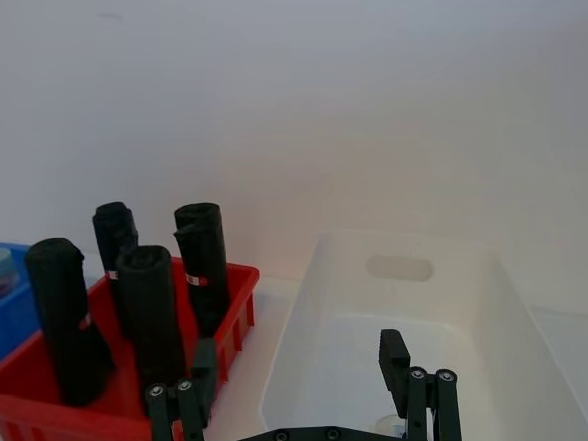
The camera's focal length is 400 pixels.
> Check: the surface at (x=78, y=320) nearer than 60 centimetres to camera?
Yes
> Is the gap between the camera and the surface at (x=213, y=302) smaller than 86 centimetres?
Yes
> I want to know how far the surface at (x=313, y=143) is from the camera. In centimeters, please.
50.0 centimetres
> Under 18 centimetres from the camera, the surface at (x=353, y=37)?
No
